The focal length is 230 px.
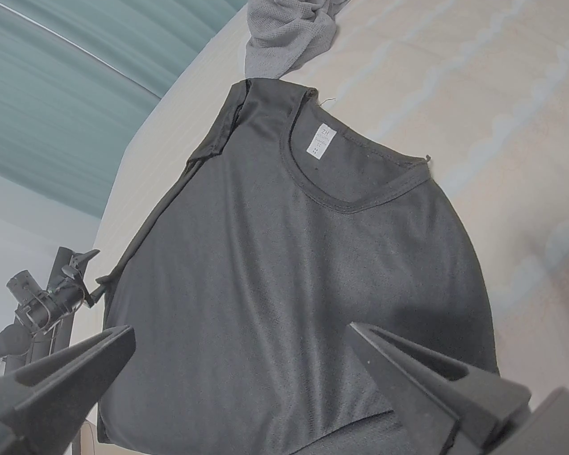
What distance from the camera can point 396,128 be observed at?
0.182 metres

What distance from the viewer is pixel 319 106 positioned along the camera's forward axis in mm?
242

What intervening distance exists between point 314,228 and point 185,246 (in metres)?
0.196

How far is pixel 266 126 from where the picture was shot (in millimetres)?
282

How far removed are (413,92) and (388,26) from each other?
0.131m

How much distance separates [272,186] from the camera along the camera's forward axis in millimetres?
239

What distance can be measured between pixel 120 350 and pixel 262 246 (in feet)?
0.515

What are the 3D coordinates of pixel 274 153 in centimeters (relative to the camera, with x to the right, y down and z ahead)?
(-1.0, -8.4, 25.7)

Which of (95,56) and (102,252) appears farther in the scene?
(95,56)

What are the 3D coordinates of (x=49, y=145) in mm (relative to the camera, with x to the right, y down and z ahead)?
(-1927, -682, 1224)

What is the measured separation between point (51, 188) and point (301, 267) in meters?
2.681

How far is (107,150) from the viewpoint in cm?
148.3

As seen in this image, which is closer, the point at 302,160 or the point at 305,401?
the point at 305,401

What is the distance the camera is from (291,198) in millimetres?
217

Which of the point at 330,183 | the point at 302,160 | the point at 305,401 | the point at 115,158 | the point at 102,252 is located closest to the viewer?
the point at 305,401

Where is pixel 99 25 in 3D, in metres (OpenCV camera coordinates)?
(-1.034, -1.227, 0.787)

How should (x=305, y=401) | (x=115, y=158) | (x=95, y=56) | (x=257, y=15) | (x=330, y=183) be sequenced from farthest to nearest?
1. (x=115, y=158)
2. (x=95, y=56)
3. (x=257, y=15)
4. (x=330, y=183)
5. (x=305, y=401)

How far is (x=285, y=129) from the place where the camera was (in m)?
0.260

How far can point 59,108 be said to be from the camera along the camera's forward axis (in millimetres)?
1052

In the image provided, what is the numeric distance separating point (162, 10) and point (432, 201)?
5.376 feet

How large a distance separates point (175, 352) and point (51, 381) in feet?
0.759

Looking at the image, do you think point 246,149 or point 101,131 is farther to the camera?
point 101,131

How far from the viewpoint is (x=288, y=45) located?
278mm
